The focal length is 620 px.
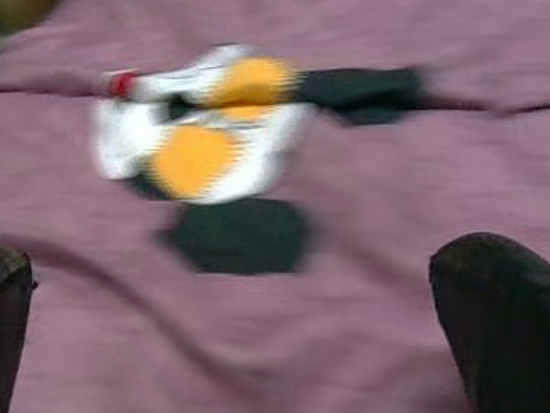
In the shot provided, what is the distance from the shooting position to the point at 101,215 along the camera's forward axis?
20.8 cm

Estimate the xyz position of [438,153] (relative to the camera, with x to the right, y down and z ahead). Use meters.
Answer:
(0.049, -0.016, 0.197)

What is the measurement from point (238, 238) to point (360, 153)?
5.0 centimetres

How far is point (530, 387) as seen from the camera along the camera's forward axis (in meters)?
0.079

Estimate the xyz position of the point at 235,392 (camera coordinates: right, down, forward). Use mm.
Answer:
(-9, 43, 142)

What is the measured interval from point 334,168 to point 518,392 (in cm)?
12.6

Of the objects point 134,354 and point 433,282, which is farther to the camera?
point 134,354

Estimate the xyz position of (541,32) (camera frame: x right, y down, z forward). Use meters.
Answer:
(0.094, -0.062, 0.238)

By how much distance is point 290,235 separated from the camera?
0.183 meters

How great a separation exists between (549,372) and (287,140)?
0.152m

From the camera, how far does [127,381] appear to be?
14.9 centimetres

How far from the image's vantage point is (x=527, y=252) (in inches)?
3.60

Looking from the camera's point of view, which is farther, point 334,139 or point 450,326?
point 334,139

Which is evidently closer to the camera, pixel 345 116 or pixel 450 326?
pixel 450 326

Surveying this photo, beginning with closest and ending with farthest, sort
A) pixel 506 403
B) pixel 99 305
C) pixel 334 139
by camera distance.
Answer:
pixel 506 403, pixel 99 305, pixel 334 139

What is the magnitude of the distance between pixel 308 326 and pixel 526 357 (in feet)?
0.250

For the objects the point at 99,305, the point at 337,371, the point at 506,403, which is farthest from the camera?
the point at 99,305

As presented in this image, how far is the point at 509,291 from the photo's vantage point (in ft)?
0.273

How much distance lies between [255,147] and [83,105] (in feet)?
0.305

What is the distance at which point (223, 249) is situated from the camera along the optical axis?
7.23 inches

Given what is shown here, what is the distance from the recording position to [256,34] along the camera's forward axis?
11.04 inches

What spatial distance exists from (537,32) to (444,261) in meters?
0.165

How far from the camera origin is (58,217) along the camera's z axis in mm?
209
